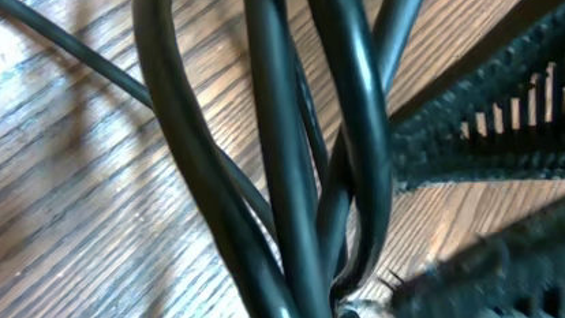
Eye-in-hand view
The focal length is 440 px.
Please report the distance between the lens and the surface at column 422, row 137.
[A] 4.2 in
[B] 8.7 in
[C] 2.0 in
[A] 4.2 in
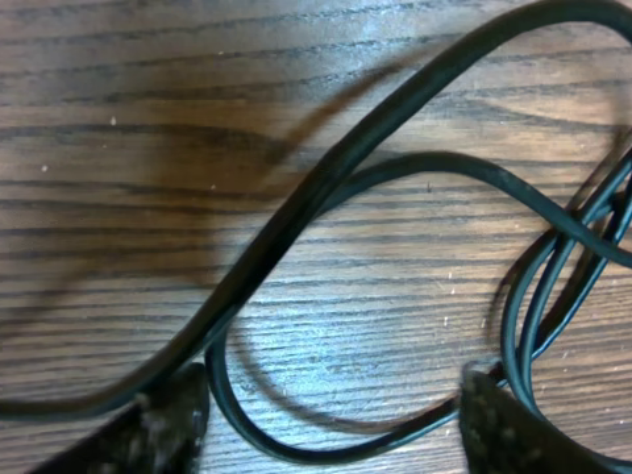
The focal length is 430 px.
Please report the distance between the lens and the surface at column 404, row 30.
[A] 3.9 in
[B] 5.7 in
[A] 3.9 in
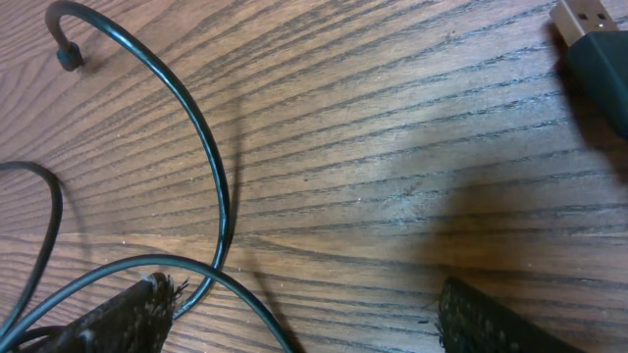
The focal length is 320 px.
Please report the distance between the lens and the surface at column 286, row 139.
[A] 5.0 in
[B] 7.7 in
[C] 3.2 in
[A] 5.0 in
